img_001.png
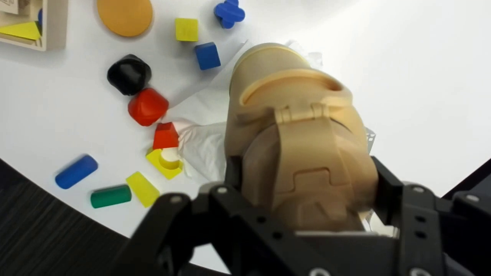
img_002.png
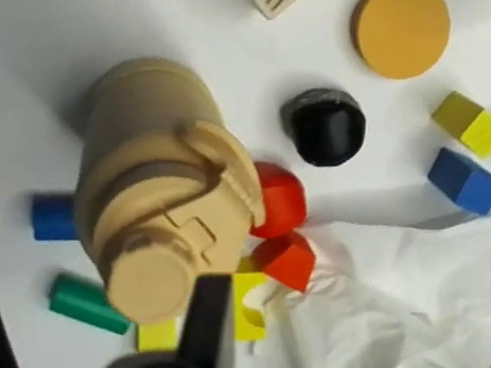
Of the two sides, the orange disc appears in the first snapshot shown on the left.
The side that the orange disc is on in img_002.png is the right.
